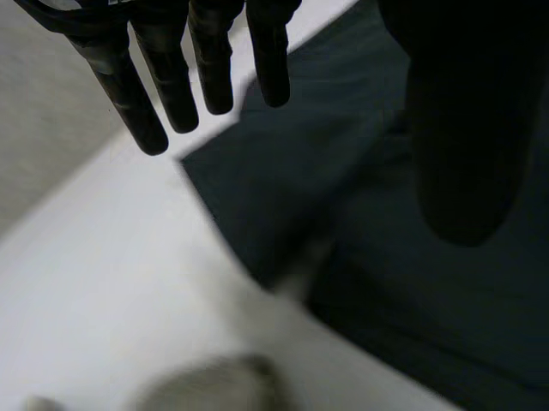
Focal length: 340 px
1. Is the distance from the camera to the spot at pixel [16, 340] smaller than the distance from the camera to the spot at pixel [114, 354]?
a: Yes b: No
b
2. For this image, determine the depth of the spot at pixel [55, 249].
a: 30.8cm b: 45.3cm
b
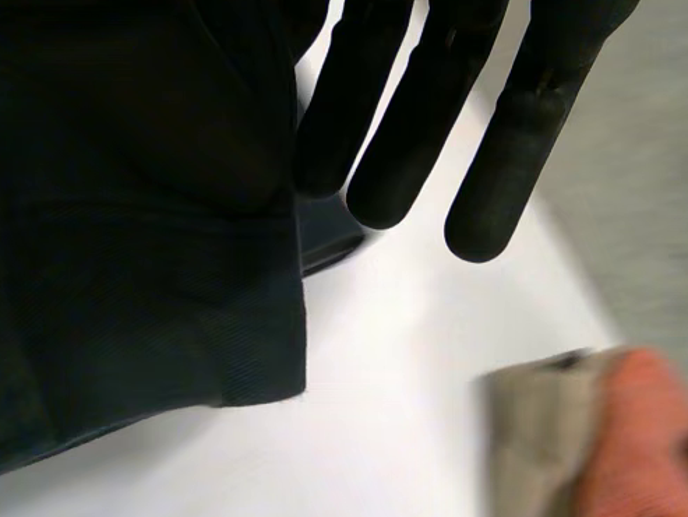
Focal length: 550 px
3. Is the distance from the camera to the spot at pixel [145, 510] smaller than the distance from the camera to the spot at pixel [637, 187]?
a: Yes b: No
a
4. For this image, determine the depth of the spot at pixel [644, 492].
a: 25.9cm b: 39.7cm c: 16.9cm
a
